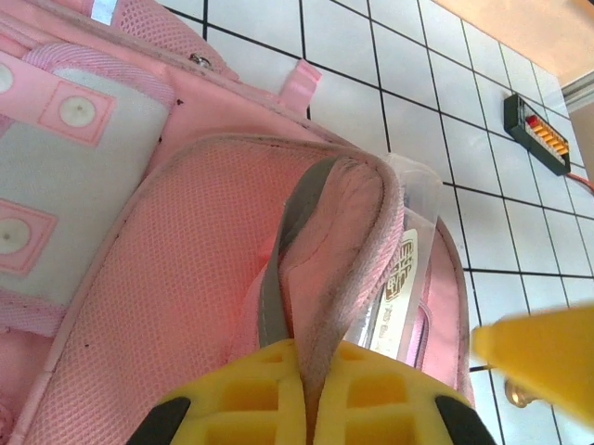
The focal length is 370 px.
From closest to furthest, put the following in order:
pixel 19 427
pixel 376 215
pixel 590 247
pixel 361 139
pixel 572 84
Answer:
pixel 376 215 < pixel 19 427 < pixel 361 139 < pixel 590 247 < pixel 572 84

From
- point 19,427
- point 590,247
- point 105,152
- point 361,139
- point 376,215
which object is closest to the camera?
point 376,215

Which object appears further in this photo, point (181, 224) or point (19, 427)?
point (181, 224)

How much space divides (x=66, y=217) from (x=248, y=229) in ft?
0.295

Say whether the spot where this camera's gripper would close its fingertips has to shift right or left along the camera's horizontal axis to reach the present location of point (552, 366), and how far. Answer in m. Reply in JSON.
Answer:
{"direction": "right", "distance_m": 0.070}

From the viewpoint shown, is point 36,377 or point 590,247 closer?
point 36,377

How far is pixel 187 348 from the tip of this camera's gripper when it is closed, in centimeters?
9.8

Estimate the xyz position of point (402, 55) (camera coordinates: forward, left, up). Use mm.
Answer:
(452, -133, 210)

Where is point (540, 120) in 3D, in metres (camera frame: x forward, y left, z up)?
(0.562, -0.379, 0.162)

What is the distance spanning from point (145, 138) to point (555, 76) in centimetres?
81.4

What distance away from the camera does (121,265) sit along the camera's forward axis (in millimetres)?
182

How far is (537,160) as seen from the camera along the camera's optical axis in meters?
0.563

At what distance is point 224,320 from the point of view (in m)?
0.182

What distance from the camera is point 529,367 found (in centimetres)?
10.7

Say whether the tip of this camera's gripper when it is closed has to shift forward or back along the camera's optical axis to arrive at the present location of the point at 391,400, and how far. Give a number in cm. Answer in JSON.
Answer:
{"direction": "back", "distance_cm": 2.4}

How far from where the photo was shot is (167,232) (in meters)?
0.192

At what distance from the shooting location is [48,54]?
0.616 ft

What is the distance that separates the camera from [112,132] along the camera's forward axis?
19.3cm

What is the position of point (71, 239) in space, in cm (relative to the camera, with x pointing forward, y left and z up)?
(17.8, 10.9, -0.7)

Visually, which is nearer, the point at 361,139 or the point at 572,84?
the point at 361,139

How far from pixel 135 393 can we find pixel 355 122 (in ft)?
1.004

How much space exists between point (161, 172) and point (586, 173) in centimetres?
74.9

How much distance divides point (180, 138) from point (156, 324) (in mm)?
109

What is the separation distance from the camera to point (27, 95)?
178 millimetres

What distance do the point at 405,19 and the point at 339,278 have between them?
0.503 meters

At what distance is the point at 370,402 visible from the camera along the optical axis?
0.072m

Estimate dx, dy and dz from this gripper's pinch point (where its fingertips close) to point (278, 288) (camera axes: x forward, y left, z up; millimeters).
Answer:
(13, 6, 16)
